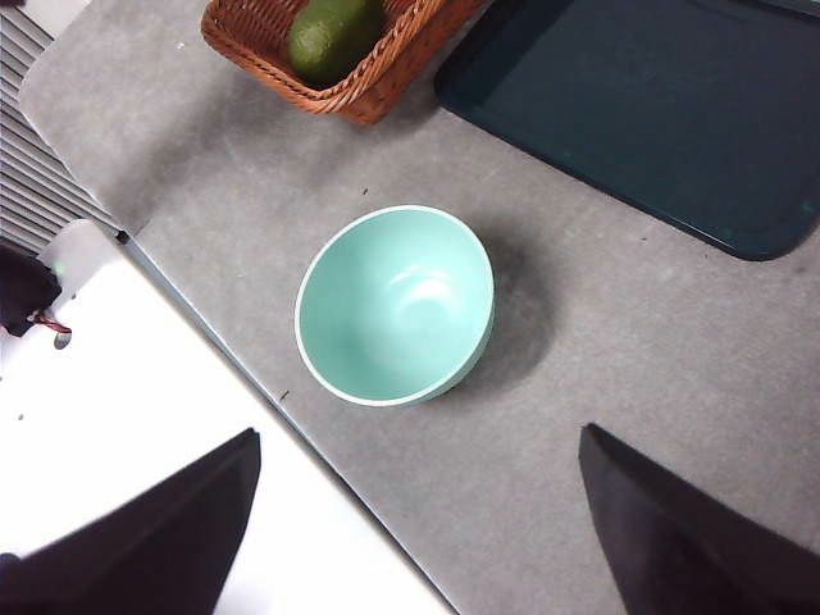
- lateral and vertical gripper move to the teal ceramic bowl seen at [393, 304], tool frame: Left: 2 cm, down: 6 cm
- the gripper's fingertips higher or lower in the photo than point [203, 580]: Higher
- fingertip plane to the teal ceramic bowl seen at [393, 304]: 25 cm
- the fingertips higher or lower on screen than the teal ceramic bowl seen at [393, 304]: Lower
